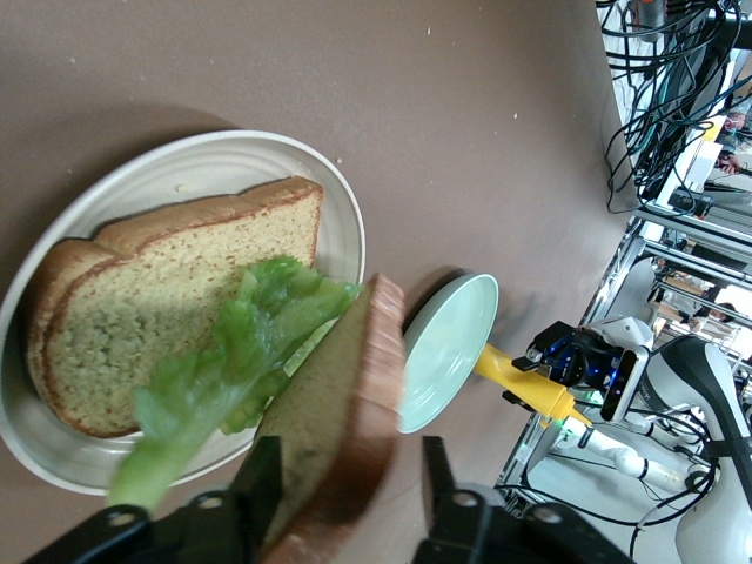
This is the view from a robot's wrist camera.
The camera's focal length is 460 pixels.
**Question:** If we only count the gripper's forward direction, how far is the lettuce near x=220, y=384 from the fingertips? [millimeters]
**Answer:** 43 mm

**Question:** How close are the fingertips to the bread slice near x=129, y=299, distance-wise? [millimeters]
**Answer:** 109 mm

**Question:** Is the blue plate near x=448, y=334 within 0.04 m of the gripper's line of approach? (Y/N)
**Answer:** N

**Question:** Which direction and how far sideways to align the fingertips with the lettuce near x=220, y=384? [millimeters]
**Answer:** left: 62 mm

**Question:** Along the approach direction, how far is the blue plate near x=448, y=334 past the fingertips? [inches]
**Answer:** 14.6 in

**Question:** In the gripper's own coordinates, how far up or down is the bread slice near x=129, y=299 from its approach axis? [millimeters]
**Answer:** up: 56 mm

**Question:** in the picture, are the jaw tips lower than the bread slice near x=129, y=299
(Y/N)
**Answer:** Y

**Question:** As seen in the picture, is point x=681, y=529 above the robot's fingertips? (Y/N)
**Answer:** N

